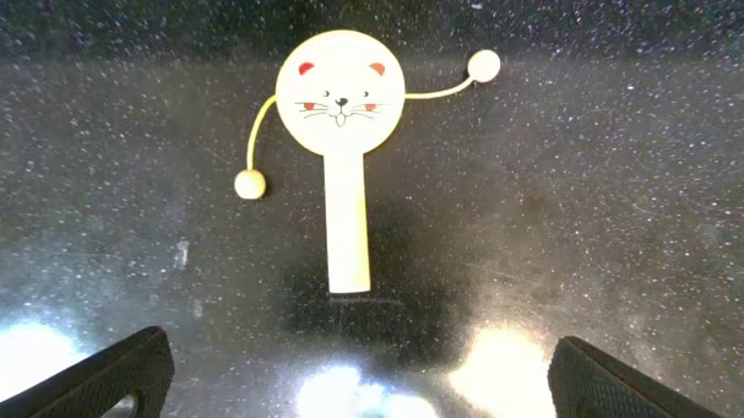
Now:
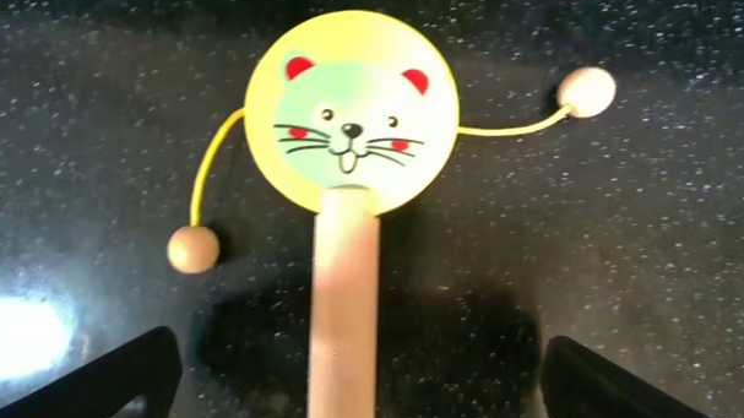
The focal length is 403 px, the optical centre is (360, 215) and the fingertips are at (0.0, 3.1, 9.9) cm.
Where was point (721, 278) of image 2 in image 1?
[586, 175]
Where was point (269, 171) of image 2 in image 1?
[293, 131]
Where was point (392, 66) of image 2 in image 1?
[363, 62]
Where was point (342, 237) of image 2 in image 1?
[341, 165]
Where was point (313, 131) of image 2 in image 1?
[318, 104]
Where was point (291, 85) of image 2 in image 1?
[302, 78]
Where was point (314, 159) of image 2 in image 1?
[320, 121]
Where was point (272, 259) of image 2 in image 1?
[298, 189]
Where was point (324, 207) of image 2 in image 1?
[328, 149]
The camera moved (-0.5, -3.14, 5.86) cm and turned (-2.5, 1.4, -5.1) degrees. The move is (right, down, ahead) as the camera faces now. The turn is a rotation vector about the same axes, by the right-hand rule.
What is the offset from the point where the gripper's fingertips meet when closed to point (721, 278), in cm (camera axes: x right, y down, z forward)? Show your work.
Match in image 1: (586, 175)
Lens distortion: small
Corrected for the turn = (586, 175) rotated by (2.5, -1.4, 5.1) degrees = (578, 178)
Shift in x = 578 - 721 = -143 px
Pixels from centre = 578 - 360 = 218 px
Depth = (focal length · move right - pixels from centre · move ahead) / shift = (403 · (-0.5) - 218 · 5.86) / (-143) = (-201.5 - 1277.48) / (-143) = -1478.98 / (-143) = 10.3 cm
Right of the camera = (x - centre x) · depth / focal length = (721 - 360) · 10.3 / 403 = 9.2 cm
Down from the camera = (y - centre y) · depth / focal length = (278 - 215) · 10.3 / 403 = 1.6 cm
Offset = (right, down, depth) - fingertips = (9.2, 1.6, 10.3) - (0.0, 3.1, 9.9) = (9.2, -1.5, 0.4) cm
Between the fingers? no
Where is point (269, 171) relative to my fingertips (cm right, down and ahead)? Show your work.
Match in image 1: (293, 131)
Lens distortion: small
Corrected for the turn = (293, 131) rotated by (2.5, -1.4, 5.1) degrees = (291, 106)
Shift in y = 106 - 171 = -65 px
Pixels from centre = 106 - 215 = -109 px
Depth = (focal length · move down - pixels from centre · move ahead) / shift = (403 · (-3.14) - (-109) · 5.86) / (-65) = (-1265.42 - (-638.74)) / (-65) = -626.68 / (-65) = 9.6 cm
Right of the camera = (x - centre x) · depth / focal length = (269 - 360) · 9.6 / 403 = -2.2 cm
Down from the camera = (y - centre y) · depth / focal length = (171 - 215) · 9.6 / 403 = -1.0 cm
Offset = (right, down, depth) - fingertips = (-2.2, -1.0, 9.6) - (0.0, 3.1, 9.9) = (-2.2, -4.1, -0.3) cm
Between the fingers? no
